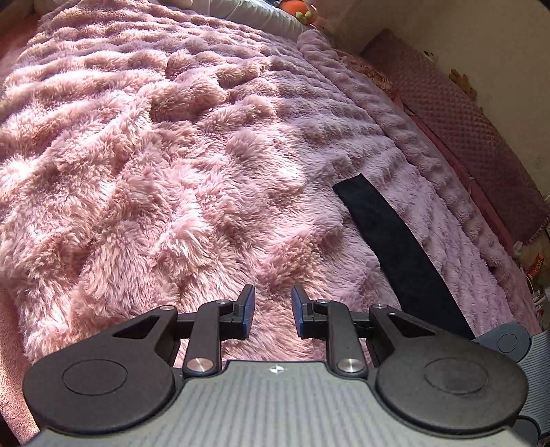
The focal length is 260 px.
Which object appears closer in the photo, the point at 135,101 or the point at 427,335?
the point at 427,335

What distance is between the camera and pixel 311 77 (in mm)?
739

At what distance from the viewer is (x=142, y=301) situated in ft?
0.52

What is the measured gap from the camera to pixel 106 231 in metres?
0.17

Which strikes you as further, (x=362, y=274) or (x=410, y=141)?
(x=410, y=141)

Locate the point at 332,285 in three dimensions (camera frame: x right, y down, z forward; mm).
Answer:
(57, 55, 249)

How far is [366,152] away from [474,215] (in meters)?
0.56

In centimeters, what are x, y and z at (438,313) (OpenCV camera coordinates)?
(24.6, 12.6, 31.7)

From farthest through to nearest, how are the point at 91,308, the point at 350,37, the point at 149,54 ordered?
the point at 350,37
the point at 149,54
the point at 91,308

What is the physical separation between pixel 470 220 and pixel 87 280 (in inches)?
37.36

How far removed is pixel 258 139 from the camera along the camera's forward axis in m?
0.33

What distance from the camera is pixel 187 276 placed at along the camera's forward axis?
193 millimetres

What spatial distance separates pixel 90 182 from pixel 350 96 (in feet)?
3.05

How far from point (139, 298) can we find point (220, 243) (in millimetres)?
89

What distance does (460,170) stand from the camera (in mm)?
1379

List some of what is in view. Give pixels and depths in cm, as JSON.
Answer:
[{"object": "pink blanket", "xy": [154, 171], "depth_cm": 23.1}]

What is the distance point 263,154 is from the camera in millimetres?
322

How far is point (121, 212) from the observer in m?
0.18
